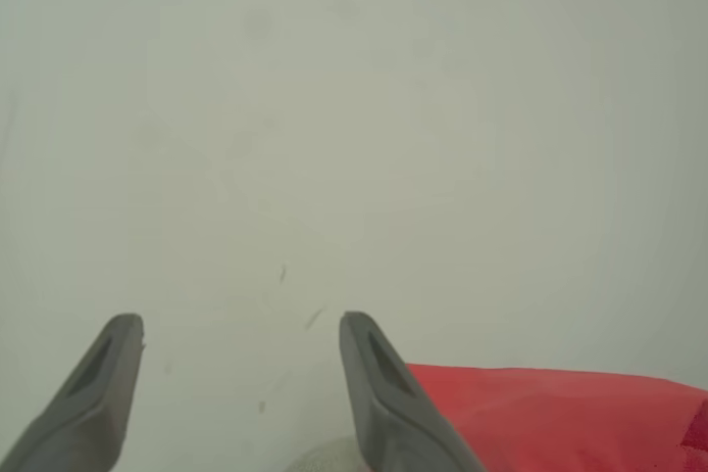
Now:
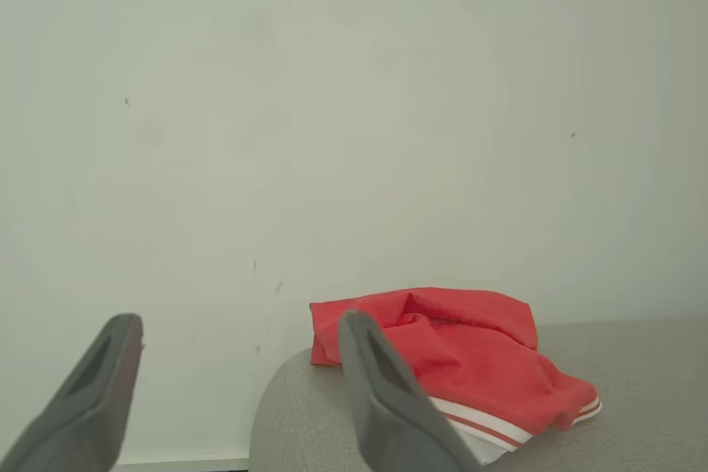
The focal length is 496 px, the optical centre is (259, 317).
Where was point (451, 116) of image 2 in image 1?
[655, 102]
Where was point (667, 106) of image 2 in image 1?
out of view
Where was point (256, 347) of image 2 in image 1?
[257, 402]
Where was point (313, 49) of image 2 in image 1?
out of view
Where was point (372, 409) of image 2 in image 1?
on the gripper
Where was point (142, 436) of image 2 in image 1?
out of view
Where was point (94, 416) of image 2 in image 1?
on the gripper
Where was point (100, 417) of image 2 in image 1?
on the gripper
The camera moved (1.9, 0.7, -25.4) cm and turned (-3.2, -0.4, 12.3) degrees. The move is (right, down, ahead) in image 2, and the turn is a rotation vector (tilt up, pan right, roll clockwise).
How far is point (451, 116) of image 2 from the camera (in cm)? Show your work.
Match in image 1: (655, 102)
Lens distortion: too large to triangulate
Depth by eye: about 59.5 cm
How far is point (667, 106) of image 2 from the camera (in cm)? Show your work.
Match in image 1: out of view, so can't triangulate
Depth by eye: about 59.7 cm
